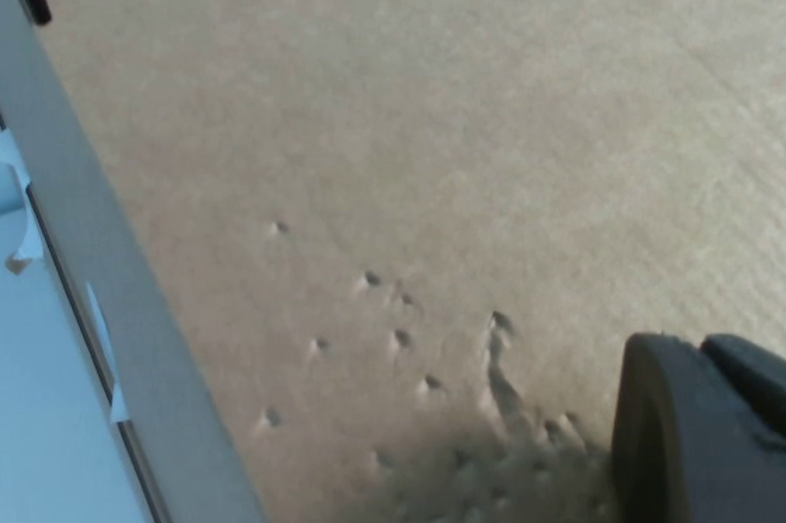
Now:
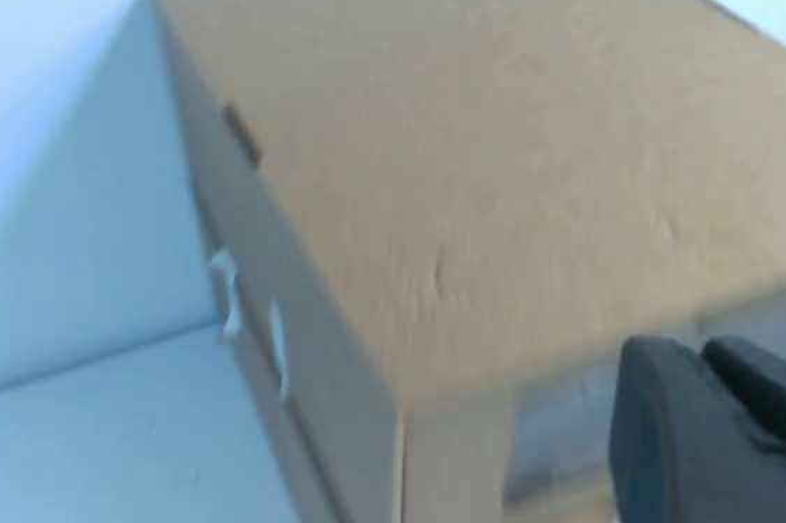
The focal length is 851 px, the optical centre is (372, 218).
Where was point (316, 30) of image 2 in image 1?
out of view
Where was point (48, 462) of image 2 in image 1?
out of view
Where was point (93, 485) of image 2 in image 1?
out of view
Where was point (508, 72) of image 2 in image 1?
out of view
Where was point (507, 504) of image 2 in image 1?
out of view
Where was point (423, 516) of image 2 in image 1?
out of view
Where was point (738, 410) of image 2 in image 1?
on the gripper
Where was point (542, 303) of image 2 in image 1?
hidden
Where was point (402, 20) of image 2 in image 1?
out of view
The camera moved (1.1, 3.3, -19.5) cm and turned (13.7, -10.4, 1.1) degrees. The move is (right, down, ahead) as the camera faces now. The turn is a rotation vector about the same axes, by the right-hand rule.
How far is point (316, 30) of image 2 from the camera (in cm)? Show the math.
In image 1: out of view, so can't triangulate
Depth by eye ≈ 50.0 cm
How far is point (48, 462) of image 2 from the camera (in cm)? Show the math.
In image 1: out of view, so can't triangulate
Depth by eye ≈ 62.2 cm
